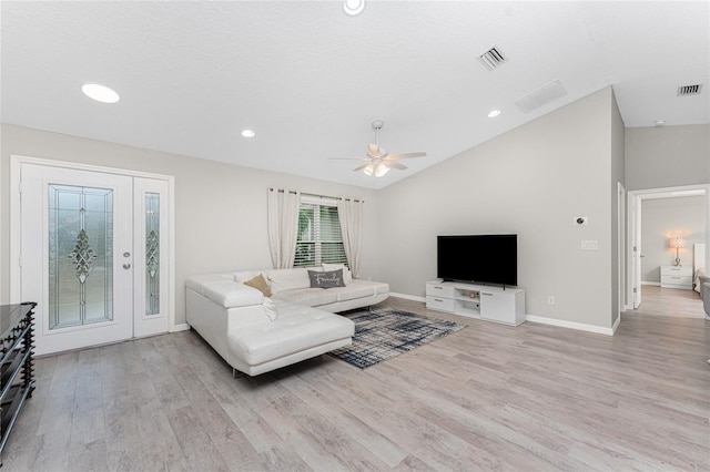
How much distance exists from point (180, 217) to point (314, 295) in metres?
2.24

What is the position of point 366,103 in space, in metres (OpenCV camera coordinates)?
(0.14, -1.59, 3.43)

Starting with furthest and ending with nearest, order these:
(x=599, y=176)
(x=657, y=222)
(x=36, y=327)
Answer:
1. (x=657, y=222)
2. (x=599, y=176)
3. (x=36, y=327)

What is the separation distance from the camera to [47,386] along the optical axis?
2.49 m

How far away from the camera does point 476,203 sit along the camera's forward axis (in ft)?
17.0

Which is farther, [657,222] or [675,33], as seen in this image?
[657,222]

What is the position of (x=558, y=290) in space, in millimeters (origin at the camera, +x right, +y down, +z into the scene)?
(3031, 818, 4254)

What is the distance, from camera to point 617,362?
2941mm

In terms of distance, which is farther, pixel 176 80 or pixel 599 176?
pixel 599 176

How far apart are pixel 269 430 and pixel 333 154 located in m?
3.89

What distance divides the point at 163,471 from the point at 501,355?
3124 millimetres

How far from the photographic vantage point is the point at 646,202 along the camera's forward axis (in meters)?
7.87

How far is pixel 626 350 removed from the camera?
327 cm

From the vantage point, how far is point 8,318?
6.62 feet

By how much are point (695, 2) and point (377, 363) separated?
4.27m

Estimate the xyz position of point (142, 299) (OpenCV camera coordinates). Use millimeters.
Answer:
(-2792, 838, 3754)

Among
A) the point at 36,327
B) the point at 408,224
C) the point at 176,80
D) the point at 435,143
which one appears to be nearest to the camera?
the point at 176,80

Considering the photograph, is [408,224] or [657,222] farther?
[657,222]

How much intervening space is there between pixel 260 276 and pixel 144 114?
2.41m

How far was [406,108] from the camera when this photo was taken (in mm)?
3627

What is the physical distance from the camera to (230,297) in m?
2.70

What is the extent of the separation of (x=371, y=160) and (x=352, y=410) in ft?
8.90

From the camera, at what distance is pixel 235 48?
2363mm
